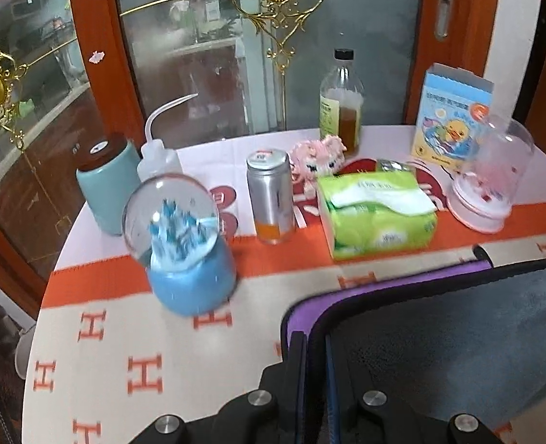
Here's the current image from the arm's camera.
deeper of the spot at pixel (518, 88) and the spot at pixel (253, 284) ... The spot at pixel (518, 88).
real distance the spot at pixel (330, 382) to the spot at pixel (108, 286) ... 38.2 centimetres.
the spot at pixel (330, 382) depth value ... 8.2 centimetres.
